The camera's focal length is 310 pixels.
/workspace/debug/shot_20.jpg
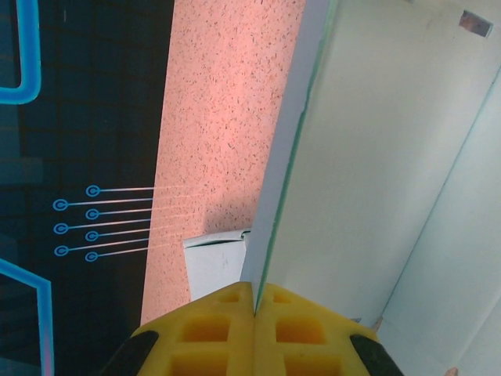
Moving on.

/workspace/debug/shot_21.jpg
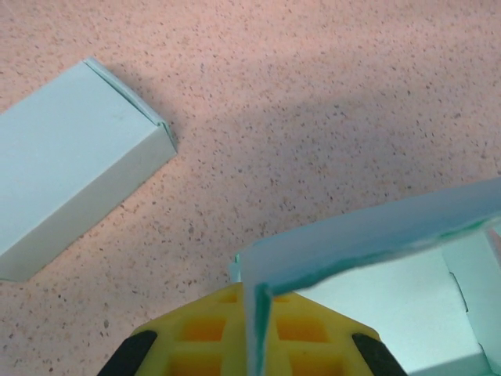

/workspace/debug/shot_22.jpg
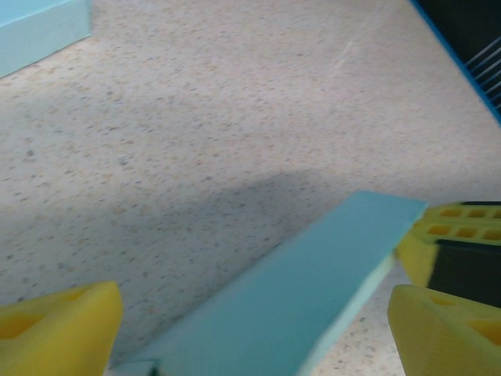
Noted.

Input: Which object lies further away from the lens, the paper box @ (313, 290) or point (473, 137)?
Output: Point (473, 137)
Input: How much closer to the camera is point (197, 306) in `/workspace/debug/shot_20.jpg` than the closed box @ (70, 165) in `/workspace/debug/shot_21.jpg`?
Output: 13.9 cm
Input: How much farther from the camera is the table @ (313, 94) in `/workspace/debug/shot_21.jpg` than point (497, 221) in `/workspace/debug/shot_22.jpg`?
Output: 14.0 cm
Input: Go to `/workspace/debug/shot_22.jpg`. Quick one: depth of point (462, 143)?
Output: 47.0 cm
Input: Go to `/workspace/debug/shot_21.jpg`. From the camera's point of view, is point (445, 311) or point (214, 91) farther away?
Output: Point (214, 91)
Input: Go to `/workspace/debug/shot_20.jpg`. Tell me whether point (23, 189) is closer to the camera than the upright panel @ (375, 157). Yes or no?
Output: No
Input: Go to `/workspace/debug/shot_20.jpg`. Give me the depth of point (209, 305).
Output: 7.5 cm
